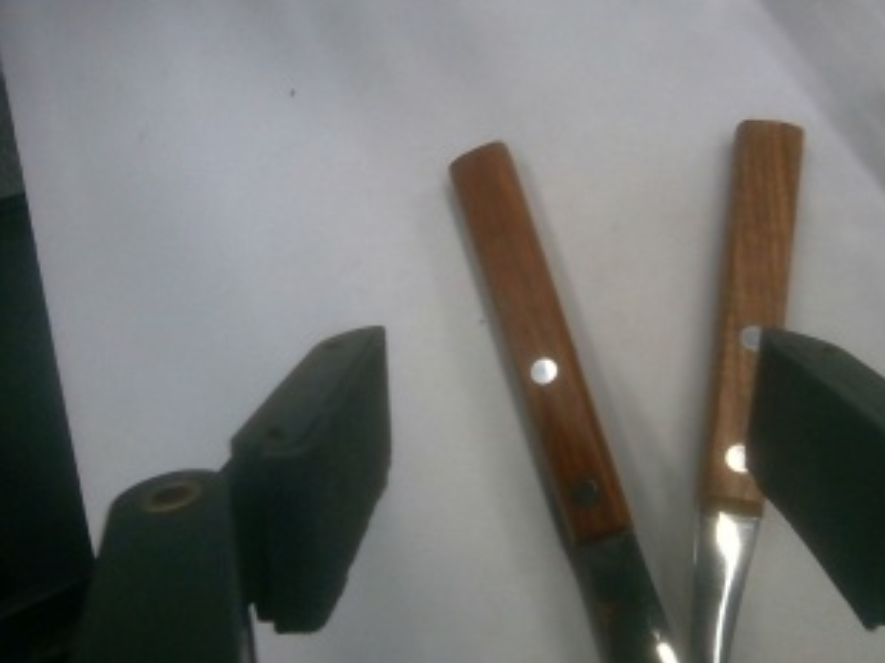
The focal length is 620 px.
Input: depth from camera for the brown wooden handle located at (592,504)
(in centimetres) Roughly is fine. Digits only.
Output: 13
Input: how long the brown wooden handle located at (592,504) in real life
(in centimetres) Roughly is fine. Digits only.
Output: 9
